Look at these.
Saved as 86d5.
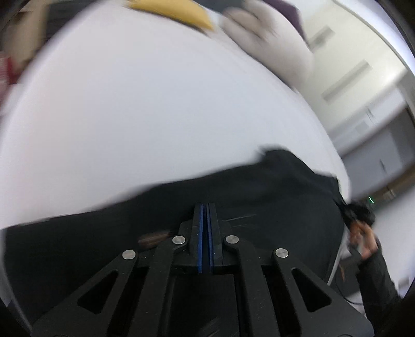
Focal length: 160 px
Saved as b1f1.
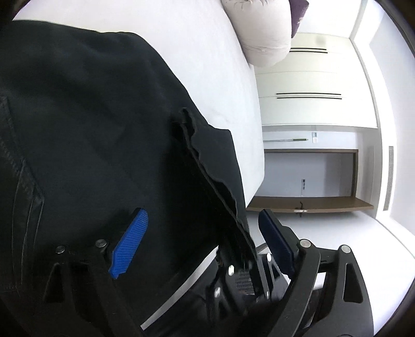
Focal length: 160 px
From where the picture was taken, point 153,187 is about 5.8 inches away.
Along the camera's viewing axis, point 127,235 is 3.2 inches out.
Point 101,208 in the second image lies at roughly 3.9 inches from the camera.
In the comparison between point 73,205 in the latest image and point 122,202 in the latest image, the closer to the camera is point 73,205 in the latest image.
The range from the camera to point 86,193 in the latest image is 3.5 inches.
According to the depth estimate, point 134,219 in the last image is 3.8 inches from the camera.
